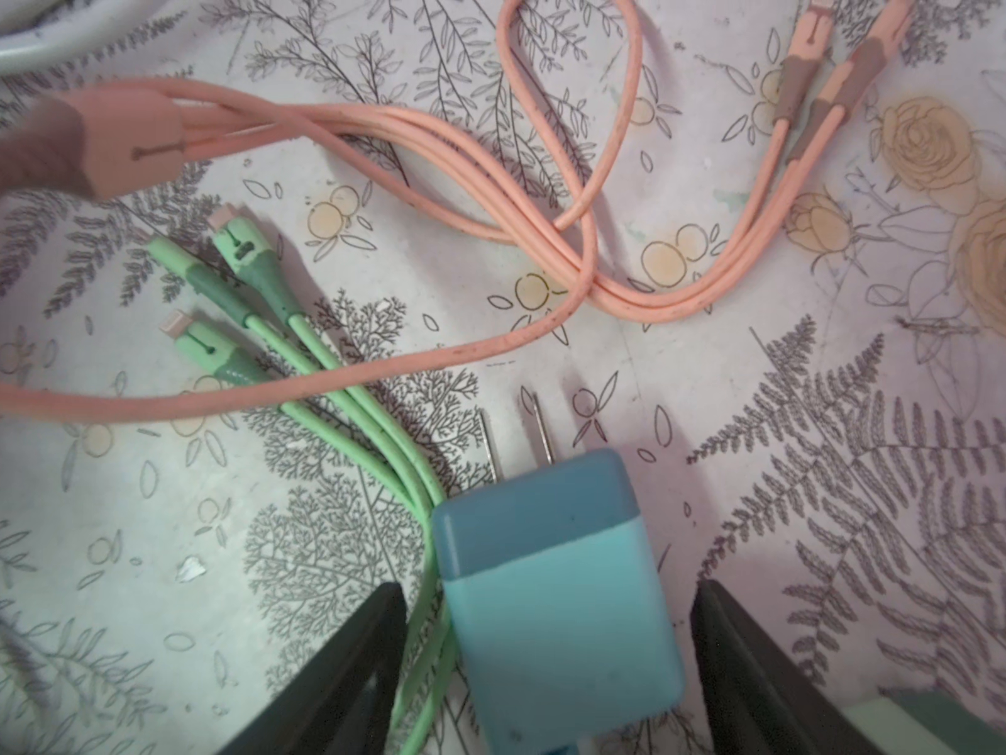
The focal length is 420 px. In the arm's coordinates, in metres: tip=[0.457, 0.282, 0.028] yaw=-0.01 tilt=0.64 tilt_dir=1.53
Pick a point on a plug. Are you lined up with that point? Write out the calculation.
Plug: pixel (558, 601)
Spot straight below the gripper: (542, 609)
Error right in the picture ≈ 0.003 m
Error up in the picture ≈ 0.005 m
Picture right, in the arm's axes = (cos(yaw), sin(yaw)) = (cos(-0.01), sin(-0.01)) = (1.000, -0.010)
Picture up, in the arm's axes = (-sin(yaw), cos(yaw)) = (0.010, 1.000)
Move = error right × picture right + error up × picture up = 0.003 × (1.000, -0.010) + 0.005 × (0.010, 1.000) = (0.003, 0.005) m
Target = tip + move = (0.457, 0.282) + (0.003, 0.005) = (0.460, 0.287) m
Distance to move = √(0.003² + 0.005²) = 0.006 m
Lined up (within 0.02 m)? 0.006 < 0.02, so yes
